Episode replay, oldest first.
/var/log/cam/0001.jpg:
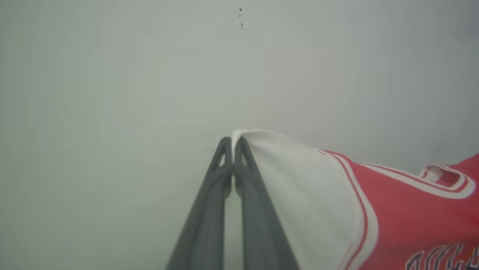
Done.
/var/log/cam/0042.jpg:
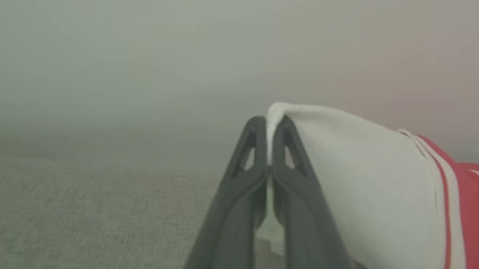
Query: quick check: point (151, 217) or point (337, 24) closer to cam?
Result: point (151, 217)
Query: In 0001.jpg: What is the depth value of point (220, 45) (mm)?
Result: 401 mm
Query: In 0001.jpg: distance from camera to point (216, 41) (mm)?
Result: 398 mm
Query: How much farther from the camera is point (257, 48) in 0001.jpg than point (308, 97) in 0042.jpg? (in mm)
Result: 81 mm
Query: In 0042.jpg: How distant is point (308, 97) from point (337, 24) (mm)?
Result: 84 mm
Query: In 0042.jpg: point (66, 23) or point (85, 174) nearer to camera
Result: point (85, 174)
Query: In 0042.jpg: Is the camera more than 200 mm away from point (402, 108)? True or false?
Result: true
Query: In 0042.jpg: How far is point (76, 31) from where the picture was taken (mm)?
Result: 315 mm
